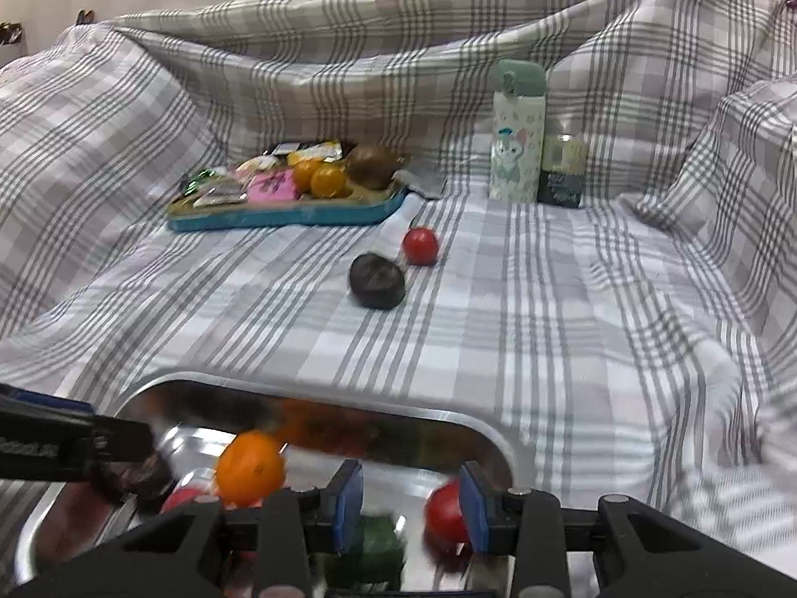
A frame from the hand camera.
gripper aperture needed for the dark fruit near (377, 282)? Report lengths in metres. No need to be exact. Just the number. 0.04
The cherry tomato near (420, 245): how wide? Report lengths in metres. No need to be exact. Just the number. 0.03
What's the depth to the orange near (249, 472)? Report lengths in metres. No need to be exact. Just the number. 0.21
